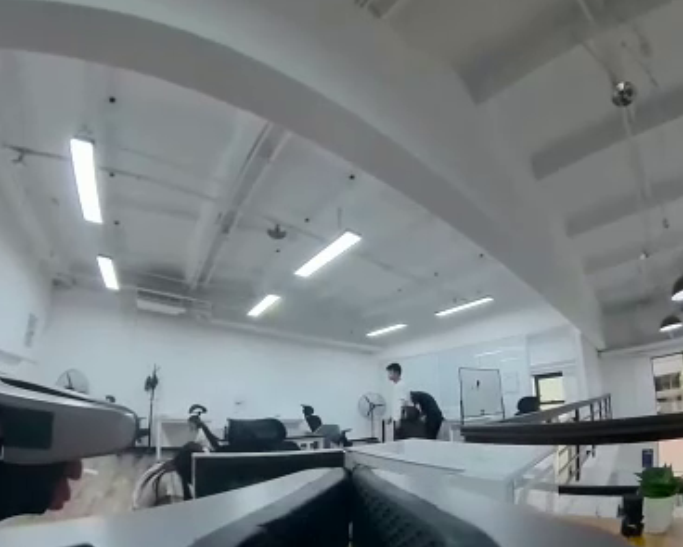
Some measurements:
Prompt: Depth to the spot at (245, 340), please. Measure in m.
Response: 6.58 metres

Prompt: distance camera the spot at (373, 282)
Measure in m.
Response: 6.54 metres

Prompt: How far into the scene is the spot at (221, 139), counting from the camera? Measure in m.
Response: 2.98 metres

